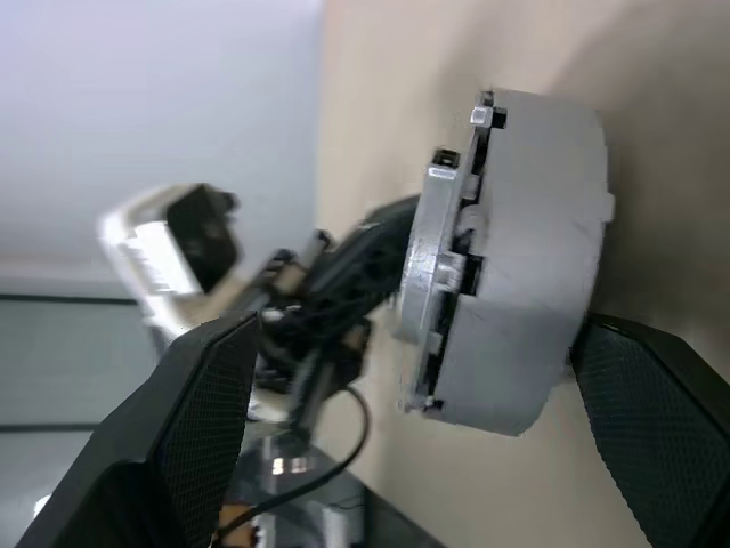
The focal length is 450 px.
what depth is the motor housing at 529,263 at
Depth: 0.087 meters.

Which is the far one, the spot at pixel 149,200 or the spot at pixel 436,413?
The spot at pixel 149,200, by depth.

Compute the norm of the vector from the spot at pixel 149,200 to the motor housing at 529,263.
roughly 0.143 meters

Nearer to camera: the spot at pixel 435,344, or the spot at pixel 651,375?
The spot at pixel 651,375 is nearer the lens.

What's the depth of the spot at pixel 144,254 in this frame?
Close to 0.165 meters.

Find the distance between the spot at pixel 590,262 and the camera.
Approximately 0.086 meters.

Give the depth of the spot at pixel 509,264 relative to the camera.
0.087 meters.

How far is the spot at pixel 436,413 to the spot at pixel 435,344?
I get 0.019 meters.

